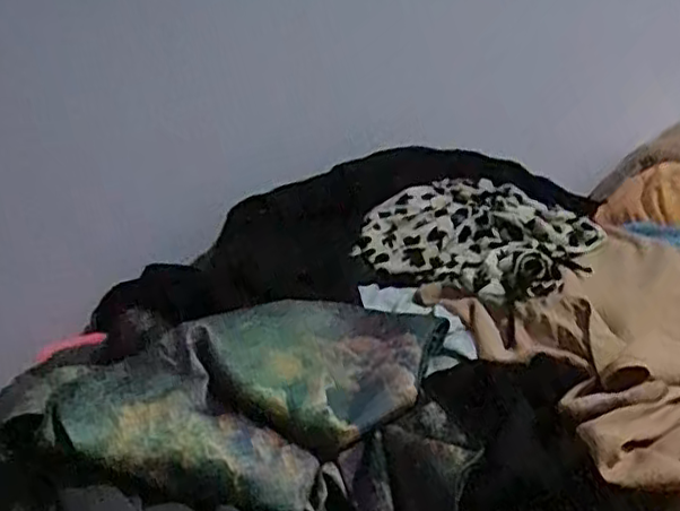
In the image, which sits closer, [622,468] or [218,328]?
[622,468]

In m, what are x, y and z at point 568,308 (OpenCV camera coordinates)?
(0.205, 0.047, 0.639)

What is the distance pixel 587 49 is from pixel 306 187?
0.58 metres

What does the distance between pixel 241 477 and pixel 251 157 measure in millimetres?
379

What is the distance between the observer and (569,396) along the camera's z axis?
1.802 ft

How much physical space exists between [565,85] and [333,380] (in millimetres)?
835

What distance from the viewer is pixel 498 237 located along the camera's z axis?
0.77 meters

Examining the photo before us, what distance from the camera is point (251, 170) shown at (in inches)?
31.70

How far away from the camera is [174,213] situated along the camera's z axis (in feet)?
2.58

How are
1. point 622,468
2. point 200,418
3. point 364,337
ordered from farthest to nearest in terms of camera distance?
point 364,337
point 200,418
point 622,468

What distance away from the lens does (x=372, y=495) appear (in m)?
0.49

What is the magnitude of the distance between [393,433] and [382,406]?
0.98 inches

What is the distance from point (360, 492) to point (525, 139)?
88.4 centimetres

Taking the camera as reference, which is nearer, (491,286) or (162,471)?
(162,471)

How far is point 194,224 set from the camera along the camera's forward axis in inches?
33.32

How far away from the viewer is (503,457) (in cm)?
47.7

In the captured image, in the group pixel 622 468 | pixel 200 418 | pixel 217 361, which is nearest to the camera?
pixel 622 468

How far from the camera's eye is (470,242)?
0.78 m

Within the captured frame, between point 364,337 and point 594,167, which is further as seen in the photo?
point 594,167

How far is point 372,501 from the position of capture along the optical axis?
1.611 feet

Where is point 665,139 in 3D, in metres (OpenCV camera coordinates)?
(0.477, -0.169, 1.045)

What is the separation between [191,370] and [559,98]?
34.77 inches

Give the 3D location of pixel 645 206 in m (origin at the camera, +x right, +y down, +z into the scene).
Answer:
(0.374, -0.060, 0.875)
